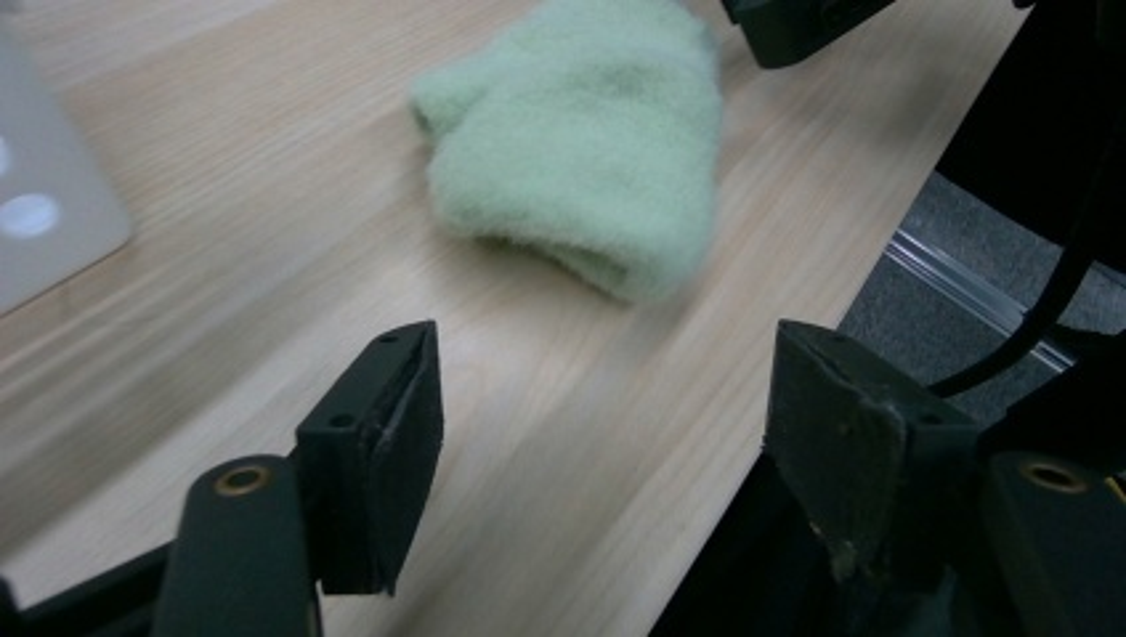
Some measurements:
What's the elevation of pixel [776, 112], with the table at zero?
0.0 centimetres
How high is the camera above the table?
12.6 centimetres
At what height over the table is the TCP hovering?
2.7 centimetres
